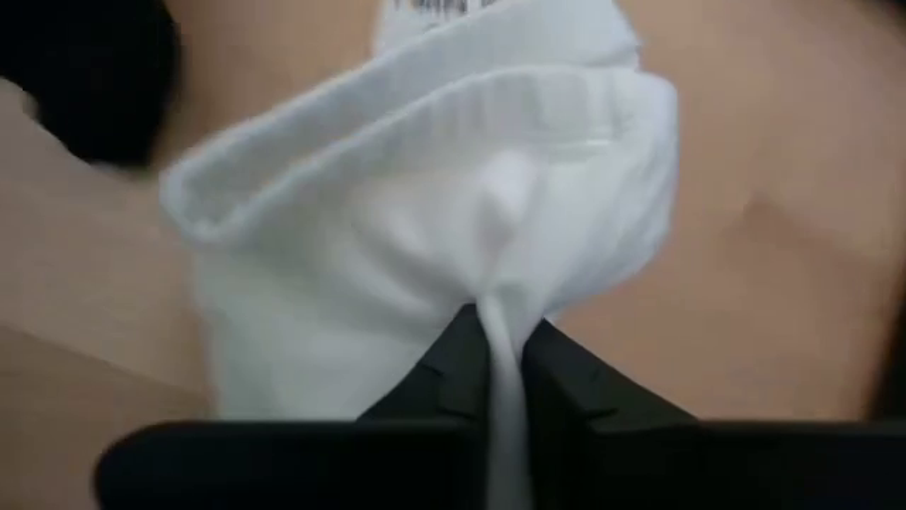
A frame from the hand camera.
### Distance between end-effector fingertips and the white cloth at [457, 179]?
48 millimeters from the fingertips.

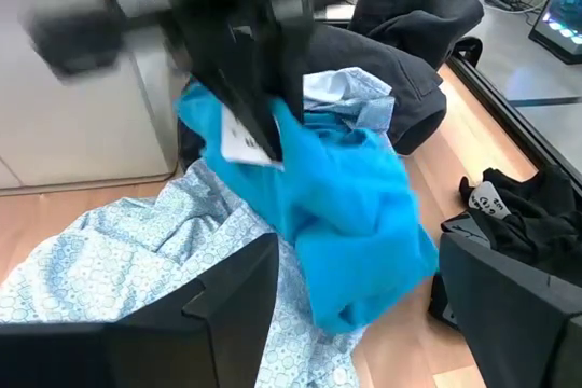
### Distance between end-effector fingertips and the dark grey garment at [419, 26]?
379 millimeters from the fingertips.

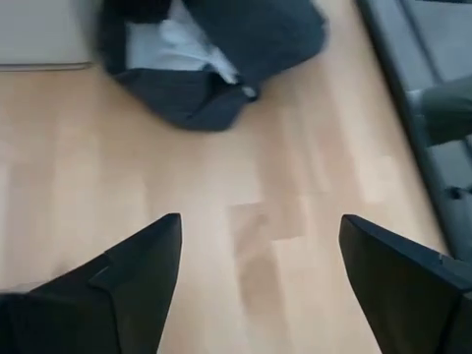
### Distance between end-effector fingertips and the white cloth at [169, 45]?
327 millimeters from the fingertips.

